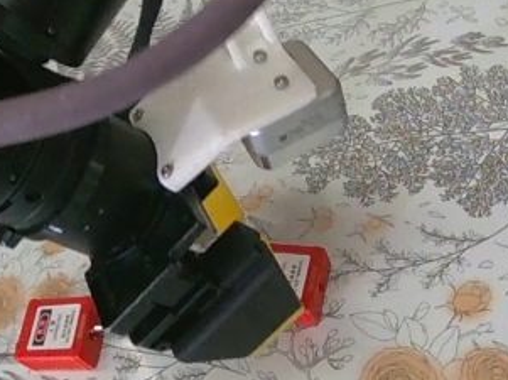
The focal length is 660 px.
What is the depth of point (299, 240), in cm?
37.8
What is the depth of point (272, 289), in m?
0.269
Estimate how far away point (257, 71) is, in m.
0.251
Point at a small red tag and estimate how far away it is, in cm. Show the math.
Pixel: (59, 331)
Edges: (59, 299), (59, 369)
Size in the image = 369 - 299 = 70 px
True size ≈ 4.0 cm
Depth = focal length · true size / size in the image = 660 · 4.0 / 70 = 37.7 cm
